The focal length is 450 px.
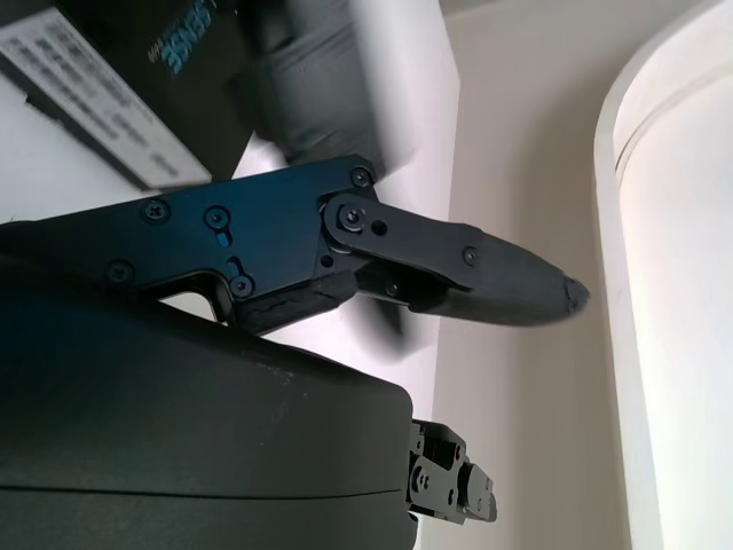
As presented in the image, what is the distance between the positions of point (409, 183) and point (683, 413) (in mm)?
463

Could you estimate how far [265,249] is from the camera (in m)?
0.08

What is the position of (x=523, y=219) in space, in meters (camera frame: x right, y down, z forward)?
(0.244, -0.093, 0.743)

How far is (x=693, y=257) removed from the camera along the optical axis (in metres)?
0.64

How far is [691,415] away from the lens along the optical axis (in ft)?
1.85

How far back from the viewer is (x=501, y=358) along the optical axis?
0.65 metres

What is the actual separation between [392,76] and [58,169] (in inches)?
18.50

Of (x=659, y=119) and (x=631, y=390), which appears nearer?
(x=631, y=390)

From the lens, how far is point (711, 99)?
737 millimetres

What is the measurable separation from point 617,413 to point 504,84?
2.156 feet

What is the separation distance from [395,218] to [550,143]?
2.608 ft

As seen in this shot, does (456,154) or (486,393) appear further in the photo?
(456,154)

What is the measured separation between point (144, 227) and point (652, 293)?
71.6 cm

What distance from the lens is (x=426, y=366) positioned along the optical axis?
0.64m

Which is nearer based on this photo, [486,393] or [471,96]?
[486,393]

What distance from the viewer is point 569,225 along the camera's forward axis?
27.98 inches

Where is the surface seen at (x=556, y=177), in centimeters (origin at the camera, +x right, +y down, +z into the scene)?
(30.4, -16.7, 75.8)

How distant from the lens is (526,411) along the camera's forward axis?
1.999 ft

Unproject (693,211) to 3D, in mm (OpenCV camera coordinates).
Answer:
(478, -97, 672)

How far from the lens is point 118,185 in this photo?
0.21 meters

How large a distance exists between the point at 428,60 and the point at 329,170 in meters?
0.71
